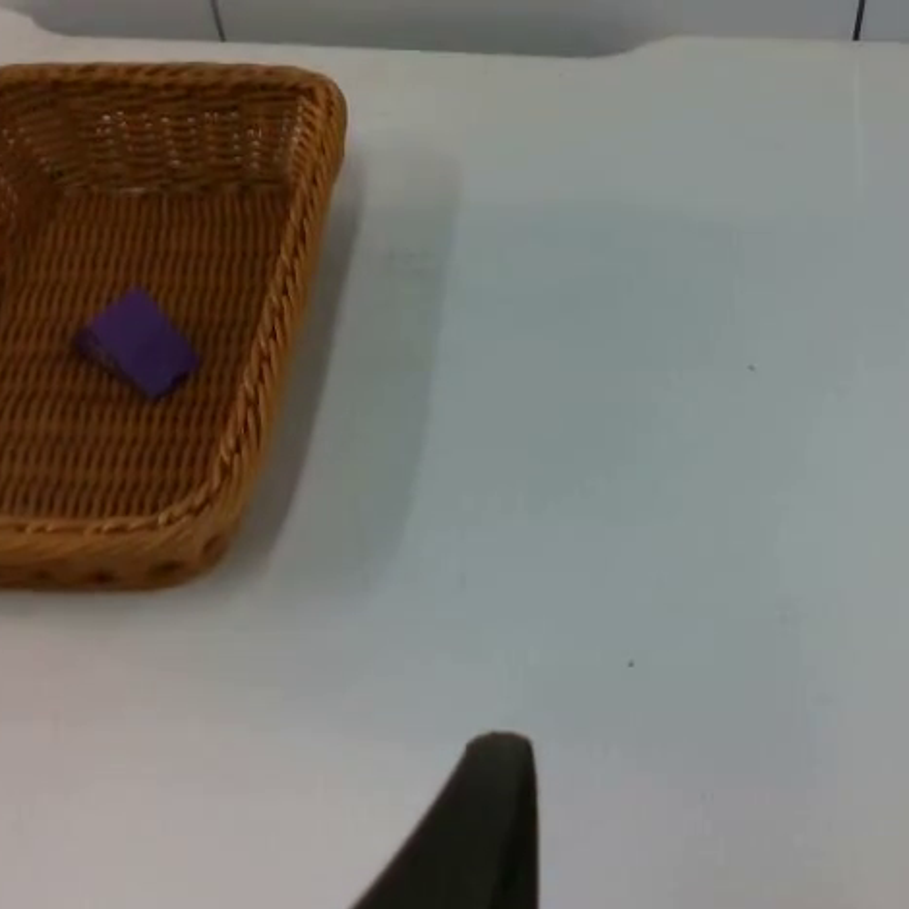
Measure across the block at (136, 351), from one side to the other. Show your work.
True size: about 3.4 cm
Edges: (112, 372), (170, 322)
Size in the image = sqrt((170 - 112)^2 + (372 - 322)^2) = 77 px
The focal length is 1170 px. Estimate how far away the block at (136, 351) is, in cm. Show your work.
Depth = focal length * true size / size in the image = 1170 * 3.4 / 77 = 51.7 cm
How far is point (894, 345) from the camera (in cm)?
55.1
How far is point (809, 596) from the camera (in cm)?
46.1
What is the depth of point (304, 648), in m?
0.448
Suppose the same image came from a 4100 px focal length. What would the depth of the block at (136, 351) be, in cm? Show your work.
Depth = focal length * true size / size in the image = 4100 * 3.4 / 77 = 181.0 cm
